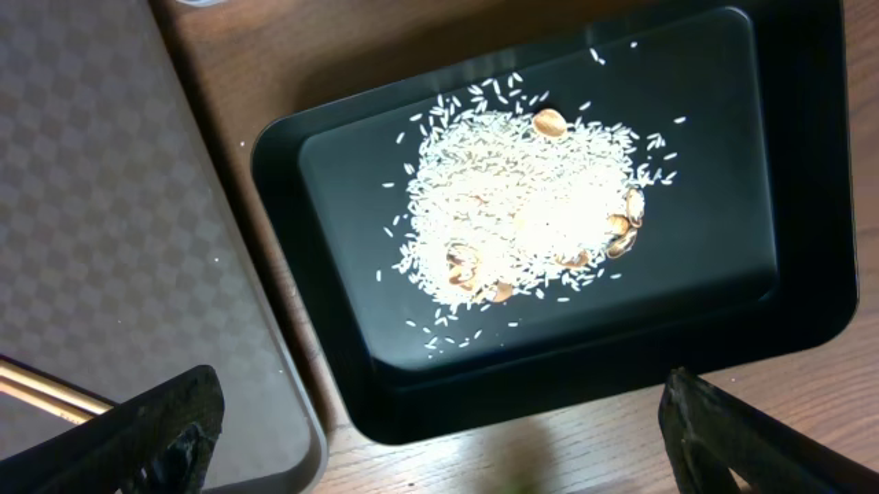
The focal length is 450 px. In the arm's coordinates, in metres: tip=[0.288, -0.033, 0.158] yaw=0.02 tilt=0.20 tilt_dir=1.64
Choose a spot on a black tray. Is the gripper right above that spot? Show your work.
Black tray: at (331, 371)
Spot straight below the gripper: (439, 240)
Error right in the image ~ -0.057 m
Error up in the image ~ -0.064 m
Image right, in the arm's axes = (cos(yaw), sin(yaw)) = (cos(0.02), sin(0.02)) = (1.000, 0.020)
Image up, in the arm's axes = (-sin(yaw), cos(yaw)) = (-0.020, 1.000)
Move = error right * image right + error up * image up = -0.057 * (1.000, 0.020) + (-0.064) * (-0.020, 1.000) = (-0.056, -0.065) m
Goal = tip + move = (0.288, -0.033) + (-0.056, -0.065) = (0.232, -0.098) m
Distance to move = sqrt((-0.056)**2 + (-0.065)**2) = 0.086 m
Lined up (within 0.02 m)? 0.086 >= 0.02, so no
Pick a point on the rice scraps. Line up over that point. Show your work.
Rice scraps: at (529, 206)
Spot straight below the gripper: (439, 240)
Error right in the image ~ 0.049 m
Error up in the image ~ 0.020 m
Image right, in the arm's axes = (cos(yaw), sin(yaw)) = (cos(0.02), sin(0.02)) = (1.000, 0.020)
Image up, in the arm's axes = (-sin(yaw), cos(yaw)) = (-0.020, 1.000)
Move = error right * image right + error up * image up = 0.049 * (1.000, 0.020) + 0.020 * (-0.020, 1.000) = (0.049, 0.021) m
Goal = tip + move = (0.288, -0.033) + (0.049, 0.021) = (0.337, -0.012) m
Distance to move = sqrt(0.049**2 + 0.021**2) = 0.053 m
Lined up already (within 0.02 m)? 0.053 >= 0.02, so no
